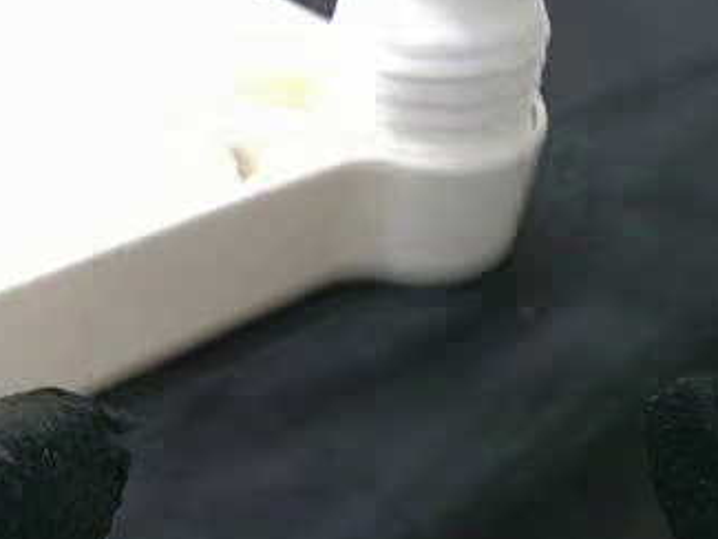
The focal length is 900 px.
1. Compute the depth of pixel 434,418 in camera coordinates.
0.201m
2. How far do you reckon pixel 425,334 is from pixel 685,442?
0.130m
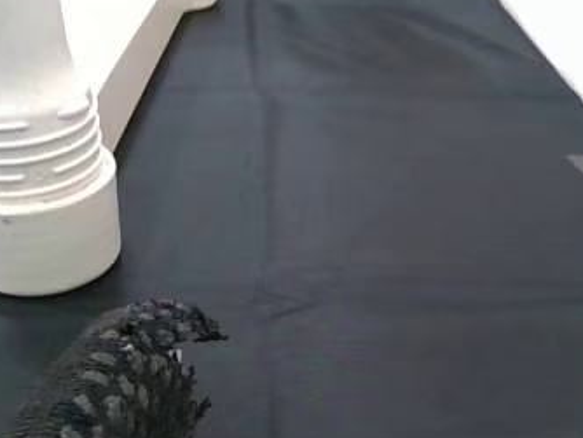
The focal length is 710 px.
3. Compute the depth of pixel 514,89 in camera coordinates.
0.454m
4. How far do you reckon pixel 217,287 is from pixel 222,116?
0.152m
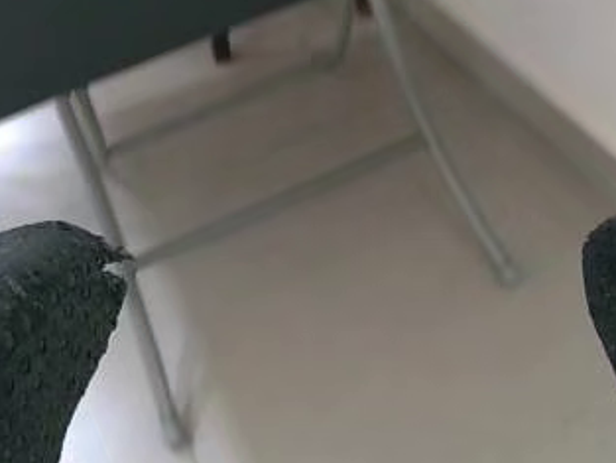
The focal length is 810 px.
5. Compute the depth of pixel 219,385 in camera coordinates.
0.934m
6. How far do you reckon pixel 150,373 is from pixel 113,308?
0.847m
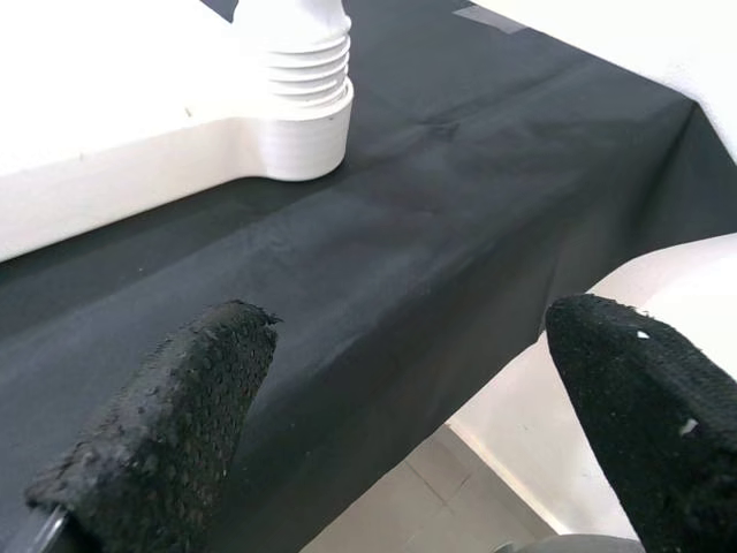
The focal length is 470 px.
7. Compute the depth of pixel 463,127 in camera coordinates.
0.299m
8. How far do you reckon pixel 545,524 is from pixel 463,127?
0.715m
